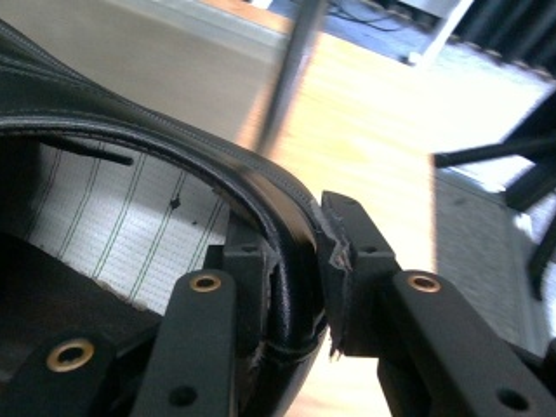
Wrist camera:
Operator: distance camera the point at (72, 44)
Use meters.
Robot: 0.31
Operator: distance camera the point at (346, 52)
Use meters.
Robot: 0.42
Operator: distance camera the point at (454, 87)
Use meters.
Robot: 1.67
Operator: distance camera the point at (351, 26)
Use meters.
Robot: 1.78
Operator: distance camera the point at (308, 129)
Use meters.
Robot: 0.33
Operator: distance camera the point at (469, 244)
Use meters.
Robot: 1.17
